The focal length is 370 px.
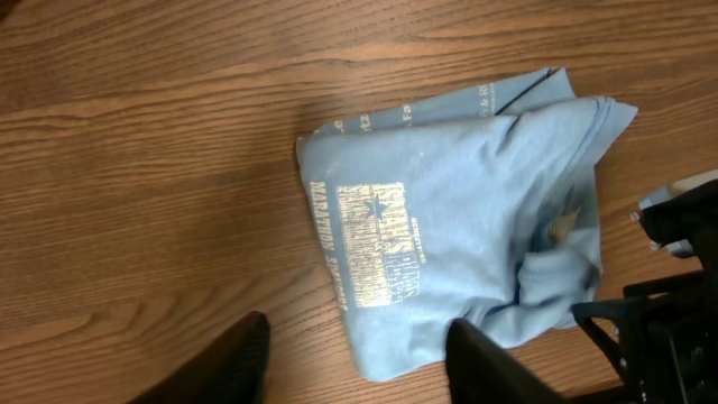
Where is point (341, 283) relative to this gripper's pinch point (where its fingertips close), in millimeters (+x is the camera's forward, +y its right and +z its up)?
(177, -13, -26)

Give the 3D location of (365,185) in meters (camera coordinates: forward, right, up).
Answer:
(0.256, 0.003, 0.012)

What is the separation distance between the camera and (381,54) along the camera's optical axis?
0.891 ft

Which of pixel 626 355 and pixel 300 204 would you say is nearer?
pixel 626 355

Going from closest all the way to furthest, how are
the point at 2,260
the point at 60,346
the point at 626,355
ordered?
the point at 626,355 < the point at 2,260 < the point at 60,346

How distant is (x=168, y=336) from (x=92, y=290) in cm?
7.1

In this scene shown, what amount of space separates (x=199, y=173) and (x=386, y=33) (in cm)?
17.6

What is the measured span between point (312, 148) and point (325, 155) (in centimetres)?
1.2

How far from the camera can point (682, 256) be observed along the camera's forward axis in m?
0.199

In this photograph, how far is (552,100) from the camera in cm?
28.2

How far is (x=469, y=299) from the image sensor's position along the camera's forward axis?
0.287m

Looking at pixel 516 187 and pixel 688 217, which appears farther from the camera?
pixel 516 187

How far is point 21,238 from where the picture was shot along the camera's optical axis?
27.7 cm

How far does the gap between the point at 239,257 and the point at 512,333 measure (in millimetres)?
226

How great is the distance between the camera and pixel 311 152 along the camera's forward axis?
0.845 feet

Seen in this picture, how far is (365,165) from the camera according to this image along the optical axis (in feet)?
0.835

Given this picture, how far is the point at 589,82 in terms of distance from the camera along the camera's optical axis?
29.4 centimetres

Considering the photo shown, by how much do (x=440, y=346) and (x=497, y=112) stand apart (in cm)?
19.5

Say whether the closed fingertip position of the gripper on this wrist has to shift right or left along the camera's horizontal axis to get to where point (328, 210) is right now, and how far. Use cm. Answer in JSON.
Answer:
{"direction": "left", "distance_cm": 2.2}

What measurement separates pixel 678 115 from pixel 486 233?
0.669 ft

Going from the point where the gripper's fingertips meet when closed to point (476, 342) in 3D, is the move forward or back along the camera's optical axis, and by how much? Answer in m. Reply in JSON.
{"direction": "back", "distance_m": 0.019}

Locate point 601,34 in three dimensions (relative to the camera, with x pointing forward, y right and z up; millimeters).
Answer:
(286, 191, 134)

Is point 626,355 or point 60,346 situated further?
point 60,346

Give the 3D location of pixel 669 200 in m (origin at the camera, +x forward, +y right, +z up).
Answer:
(0.197, 0.169, 0.001)

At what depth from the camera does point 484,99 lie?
0.286m

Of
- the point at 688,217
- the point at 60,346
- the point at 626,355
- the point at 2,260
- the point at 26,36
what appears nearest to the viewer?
the point at 688,217

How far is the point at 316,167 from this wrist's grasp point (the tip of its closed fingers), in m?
0.172
